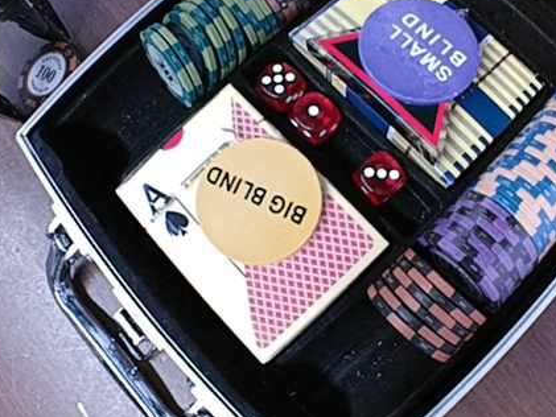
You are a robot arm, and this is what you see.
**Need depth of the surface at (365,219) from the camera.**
Roughly 6.3 in from the viewpoint.

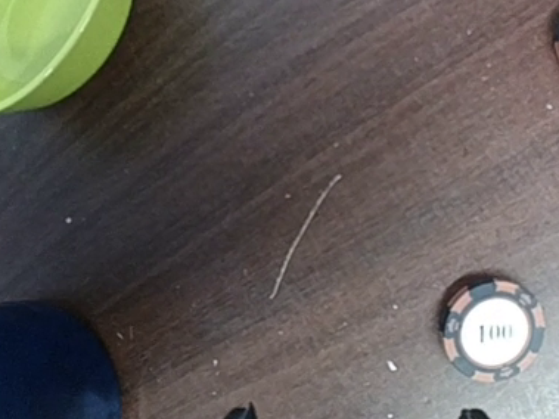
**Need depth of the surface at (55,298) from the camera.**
Roughly 8.5 in from the viewpoint.

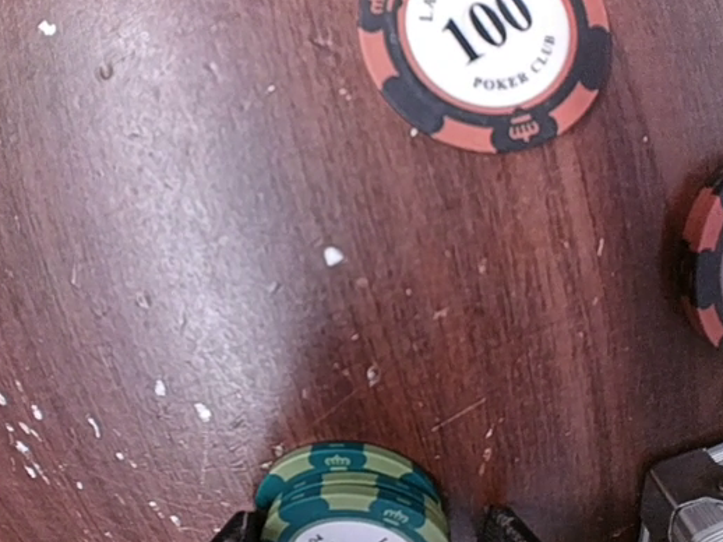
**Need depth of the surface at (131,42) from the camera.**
Roughly 2.8 in from the viewpoint.

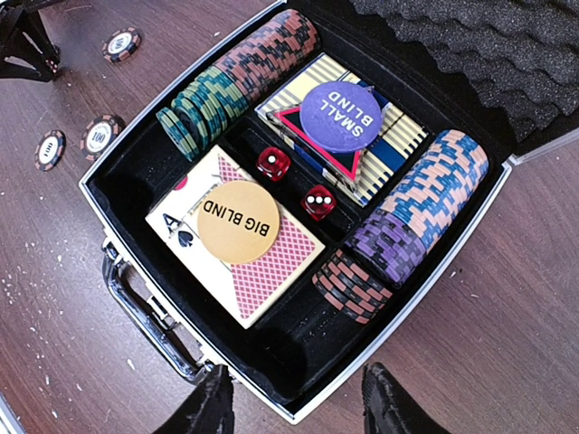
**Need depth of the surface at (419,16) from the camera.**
Roughly 5.5 in from the viewpoint.

